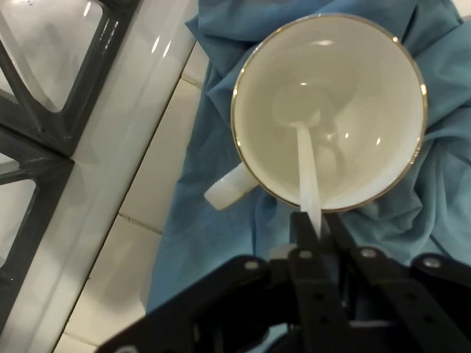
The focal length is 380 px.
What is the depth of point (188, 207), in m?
0.281
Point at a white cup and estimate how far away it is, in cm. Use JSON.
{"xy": [372, 178], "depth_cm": 19.6}
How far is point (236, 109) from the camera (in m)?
0.184
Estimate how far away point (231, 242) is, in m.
0.282
